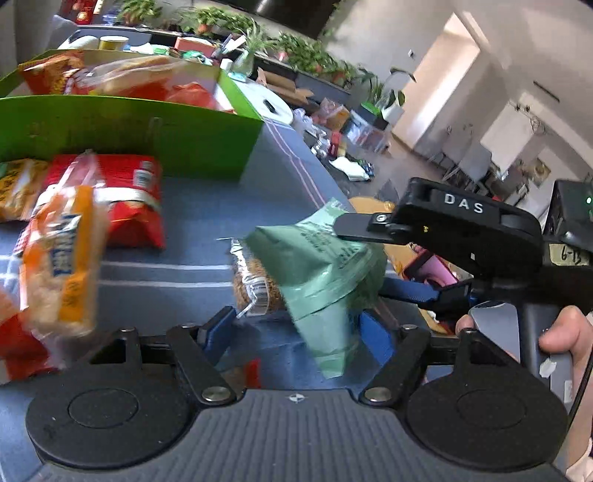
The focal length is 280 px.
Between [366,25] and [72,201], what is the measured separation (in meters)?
3.02

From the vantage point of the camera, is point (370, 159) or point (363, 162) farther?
point (370, 159)

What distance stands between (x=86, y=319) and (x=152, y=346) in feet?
0.12

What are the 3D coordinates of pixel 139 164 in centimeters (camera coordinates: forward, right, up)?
(17.2, -11.3, 6.1)

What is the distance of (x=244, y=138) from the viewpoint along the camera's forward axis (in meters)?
0.23

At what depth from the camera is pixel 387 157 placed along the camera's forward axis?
2824 mm

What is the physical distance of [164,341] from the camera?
88mm

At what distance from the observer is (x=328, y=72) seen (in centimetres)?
215.6

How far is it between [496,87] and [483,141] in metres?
1.05

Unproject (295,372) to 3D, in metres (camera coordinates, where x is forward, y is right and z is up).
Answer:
(0.149, 0.000, -0.070)

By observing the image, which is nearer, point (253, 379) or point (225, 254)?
point (253, 379)

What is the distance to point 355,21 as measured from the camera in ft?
6.41

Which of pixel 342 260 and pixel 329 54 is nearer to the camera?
pixel 342 260

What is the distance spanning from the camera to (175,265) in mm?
165

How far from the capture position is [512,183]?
12.140 ft

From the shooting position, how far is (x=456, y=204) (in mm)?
107

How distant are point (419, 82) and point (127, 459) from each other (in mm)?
4100
